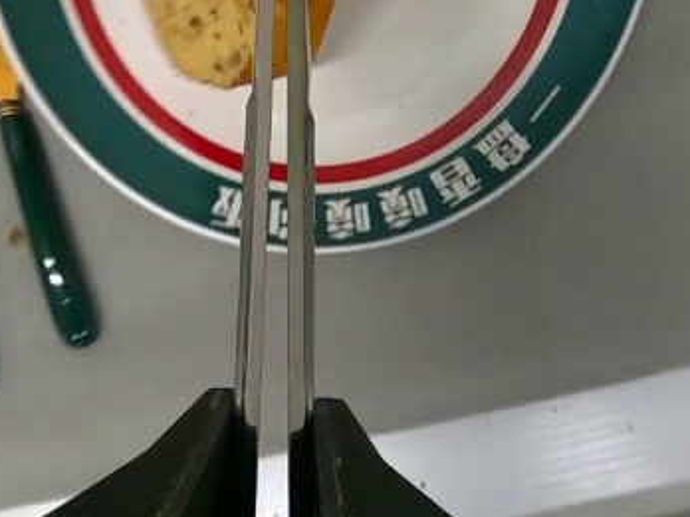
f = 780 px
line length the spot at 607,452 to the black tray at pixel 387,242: not in view
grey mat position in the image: 564,296
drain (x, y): no drain visible
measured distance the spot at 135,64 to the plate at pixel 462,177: 11cm
